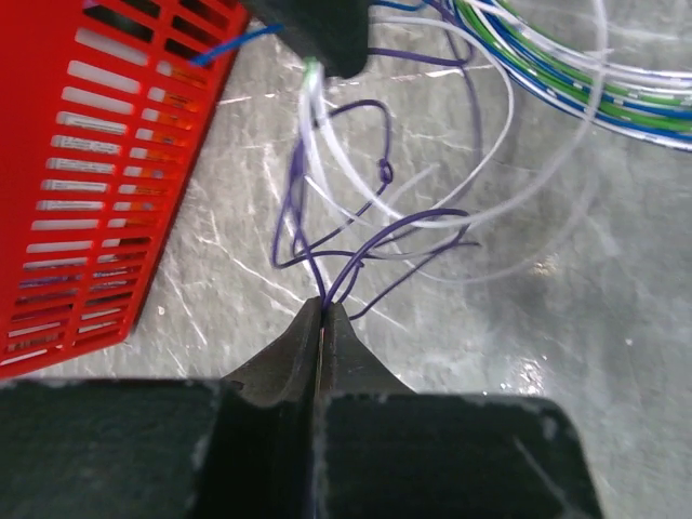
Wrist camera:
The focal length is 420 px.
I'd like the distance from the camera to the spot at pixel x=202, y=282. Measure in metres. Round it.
About 0.35 m from the camera.
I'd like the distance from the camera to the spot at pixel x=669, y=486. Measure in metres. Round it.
About 0.17 m from the camera.
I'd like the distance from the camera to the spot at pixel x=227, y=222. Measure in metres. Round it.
About 0.33 m from the camera.
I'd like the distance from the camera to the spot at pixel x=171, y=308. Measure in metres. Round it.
About 0.38 m from the camera.
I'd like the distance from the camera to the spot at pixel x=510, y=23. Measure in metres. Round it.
About 0.20 m from the camera.
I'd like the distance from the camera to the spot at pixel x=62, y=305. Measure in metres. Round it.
About 0.32 m from the camera.
